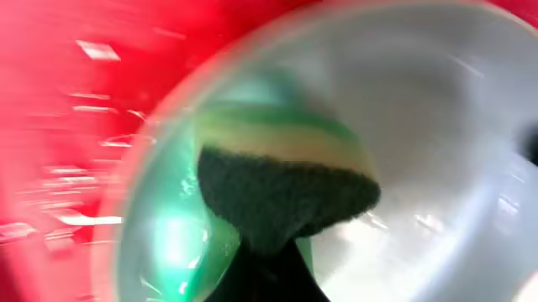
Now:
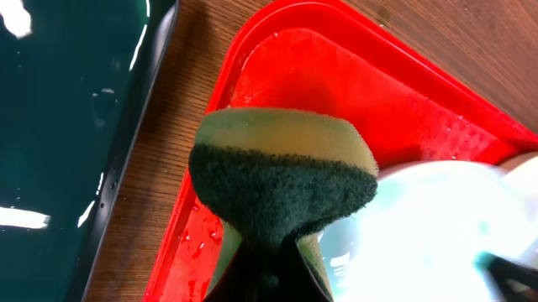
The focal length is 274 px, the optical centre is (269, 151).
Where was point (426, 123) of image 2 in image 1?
out of view
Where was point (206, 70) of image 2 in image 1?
out of view
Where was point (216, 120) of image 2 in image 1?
moved
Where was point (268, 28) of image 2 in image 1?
out of view
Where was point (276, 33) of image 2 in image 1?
out of view
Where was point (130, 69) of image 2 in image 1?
out of view
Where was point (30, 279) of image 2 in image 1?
out of view
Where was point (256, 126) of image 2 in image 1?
moved
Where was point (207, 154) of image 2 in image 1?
on the gripper
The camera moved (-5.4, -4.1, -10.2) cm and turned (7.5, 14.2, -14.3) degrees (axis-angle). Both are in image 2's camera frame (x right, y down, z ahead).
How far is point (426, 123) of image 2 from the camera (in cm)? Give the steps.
Same point in image 1: out of view, so can't triangulate
Depth ≈ 20.9 cm
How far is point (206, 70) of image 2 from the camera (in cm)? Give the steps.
Same point in image 1: out of view, so can't triangulate
Depth ≈ 13.9 cm
